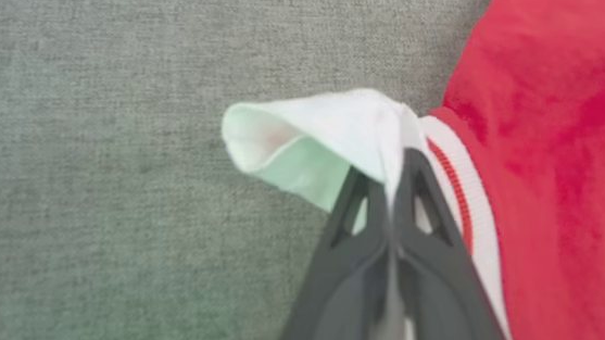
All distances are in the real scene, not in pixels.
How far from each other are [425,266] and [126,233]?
0.283ft

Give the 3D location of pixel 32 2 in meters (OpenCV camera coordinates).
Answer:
(-0.075, -0.047, 0.156)

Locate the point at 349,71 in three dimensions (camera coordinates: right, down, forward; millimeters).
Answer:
(13, -29, 156)

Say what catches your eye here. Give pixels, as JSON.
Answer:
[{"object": "white sleeve", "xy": [314, 134]}]

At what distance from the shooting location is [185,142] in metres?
0.15

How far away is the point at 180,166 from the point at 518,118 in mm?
94

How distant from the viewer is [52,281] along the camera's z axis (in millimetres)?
133

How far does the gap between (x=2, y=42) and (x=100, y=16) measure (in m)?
0.03

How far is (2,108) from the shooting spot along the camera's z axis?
0.14m

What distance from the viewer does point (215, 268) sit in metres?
0.14

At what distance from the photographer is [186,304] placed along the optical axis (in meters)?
0.13

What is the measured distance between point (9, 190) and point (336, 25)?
9.4 centimetres

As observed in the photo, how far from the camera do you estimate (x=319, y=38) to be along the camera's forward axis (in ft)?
0.52

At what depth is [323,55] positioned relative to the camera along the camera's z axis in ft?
0.52

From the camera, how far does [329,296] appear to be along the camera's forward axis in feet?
0.23
